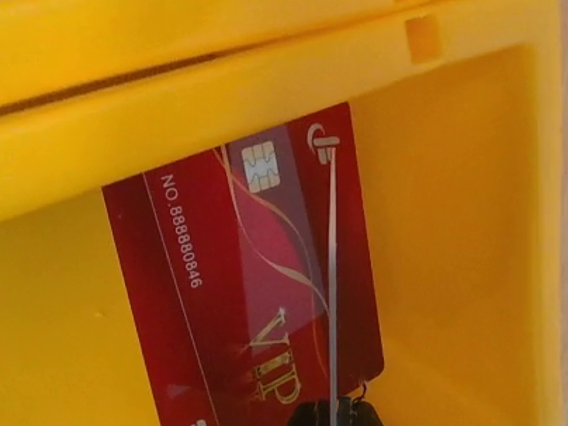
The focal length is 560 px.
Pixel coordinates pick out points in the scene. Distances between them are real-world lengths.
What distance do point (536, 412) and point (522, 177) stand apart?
0.202 ft

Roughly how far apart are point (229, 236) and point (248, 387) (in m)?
0.041

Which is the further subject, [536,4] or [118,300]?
[118,300]

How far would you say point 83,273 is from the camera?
142 mm

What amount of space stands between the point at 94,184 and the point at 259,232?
6.8 centimetres

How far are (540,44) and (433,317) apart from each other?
7.5 centimetres

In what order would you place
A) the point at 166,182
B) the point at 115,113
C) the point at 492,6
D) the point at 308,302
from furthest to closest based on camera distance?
the point at 308,302 → the point at 166,182 → the point at 492,6 → the point at 115,113

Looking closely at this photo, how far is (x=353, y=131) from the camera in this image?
0.137m

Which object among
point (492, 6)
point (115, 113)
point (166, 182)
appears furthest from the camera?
point (166, 182)

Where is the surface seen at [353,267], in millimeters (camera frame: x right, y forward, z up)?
(19, 147, -15)

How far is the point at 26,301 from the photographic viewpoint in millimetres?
138

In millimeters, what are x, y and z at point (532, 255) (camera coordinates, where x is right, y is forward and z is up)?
(53, 113, -9)

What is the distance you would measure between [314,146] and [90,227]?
5.9 cm

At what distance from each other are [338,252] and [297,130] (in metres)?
0.035

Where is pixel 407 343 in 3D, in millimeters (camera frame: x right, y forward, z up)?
(36, 157, -38)

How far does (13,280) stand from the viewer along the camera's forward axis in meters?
0.135

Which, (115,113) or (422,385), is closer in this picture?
(115,113)

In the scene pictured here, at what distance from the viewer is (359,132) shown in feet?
0.458

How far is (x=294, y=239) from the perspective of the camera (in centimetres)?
13.5

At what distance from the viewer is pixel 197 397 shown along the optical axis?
0.438ft

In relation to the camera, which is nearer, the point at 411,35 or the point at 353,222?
the point at 411,35

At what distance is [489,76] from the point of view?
103 mm

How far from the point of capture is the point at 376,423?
3.06 inches
